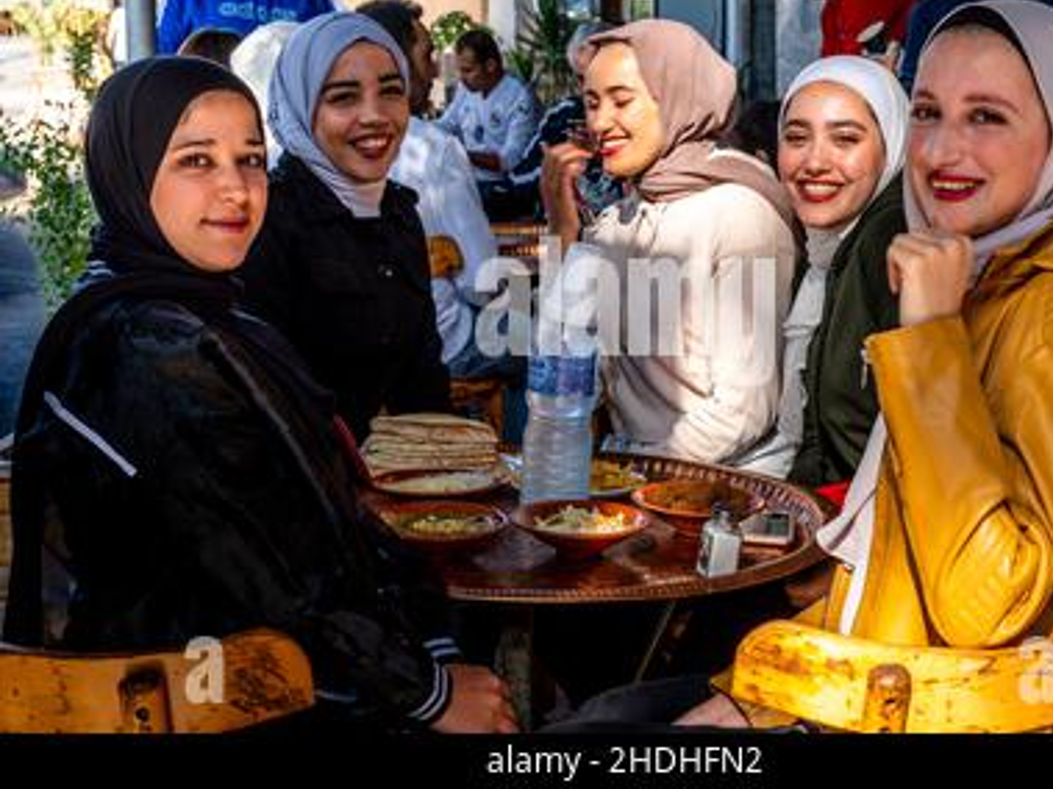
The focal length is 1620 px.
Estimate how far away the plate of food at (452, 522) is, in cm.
285.2
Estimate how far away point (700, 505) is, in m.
2.98
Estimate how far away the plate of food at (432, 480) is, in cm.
316.2
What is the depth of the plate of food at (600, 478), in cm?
321.0
